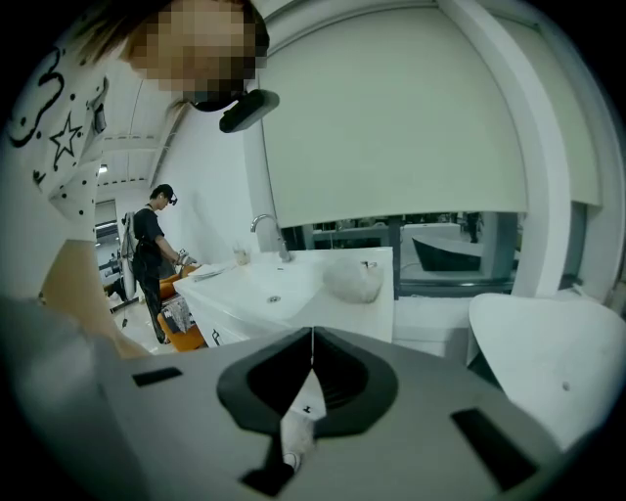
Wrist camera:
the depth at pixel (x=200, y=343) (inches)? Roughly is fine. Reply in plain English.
Along the camera's viewing axis, pixel (x=200, y=343) is 33 inches out.

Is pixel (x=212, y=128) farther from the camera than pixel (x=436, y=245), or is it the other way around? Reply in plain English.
Between pixel (x=212, y=128) and pixel (x=436, y=245), the object deeper in the scene is pixel (x=436, y=245).

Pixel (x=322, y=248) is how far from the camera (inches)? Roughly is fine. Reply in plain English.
Pixel (x=322, y=248) sits 62 inches from the camera.

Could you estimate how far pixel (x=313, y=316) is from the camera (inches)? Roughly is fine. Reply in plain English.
The image puts pixel (x=313, y=316) at a depth of 12 inches.

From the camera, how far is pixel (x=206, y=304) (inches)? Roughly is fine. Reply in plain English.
Pixel (x=206, y=304) appears at a camera distance of 15 inches.

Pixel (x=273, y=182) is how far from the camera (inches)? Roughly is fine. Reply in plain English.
Measured from the camera, pixel (x=273, y=182) is 38 inches away.

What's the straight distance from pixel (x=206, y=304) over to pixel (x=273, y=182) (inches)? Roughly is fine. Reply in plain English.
The distance of pixel (x=206, y=304) from pixel (x=273, y=182) is about 34 inches.

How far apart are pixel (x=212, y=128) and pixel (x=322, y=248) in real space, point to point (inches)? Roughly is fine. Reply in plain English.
Taking depth into account, pixel (x=212, y=128) and pixel (x=322, y=248) are 60 inches apart.

